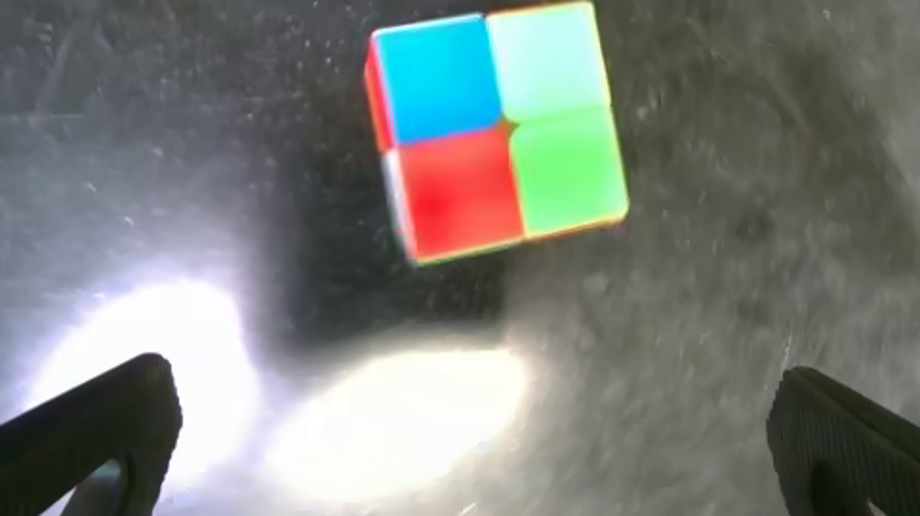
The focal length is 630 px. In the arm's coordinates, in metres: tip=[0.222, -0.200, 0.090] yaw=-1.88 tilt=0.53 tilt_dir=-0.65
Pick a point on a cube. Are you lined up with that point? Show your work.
Cube: at (488, 86)
Where the gripper would land: (423, 284)
Offset right in the picture: about 0.008 m
Offset up in the picture: about 0.051 m
Picture right, in the arm's axes = (cos(yaw), sin(yaw)) = (cos(-1.88), sin(-1.88)) = (-0.304, -0.953)
Picture up, in the arm's axes = (-sin(yaw), cos(yaw)) = (0.953, -0.304)
Move = offset right * picture right + offset up * picture up = 0.008 * (-0.304, -0.953) + 0.051 * (0.953, -0.304) = (0.046, -0.023) m
Goal = tip + move = (0.222, -0.200) + (0.046, -0.023) = (0.268, -0.223) m
Distance to move = sqrt(0.046^2 + (-0.023)^2) = 0.051 m
Lined up (within 0.02 m)? 0.051 >= 0.02, so no
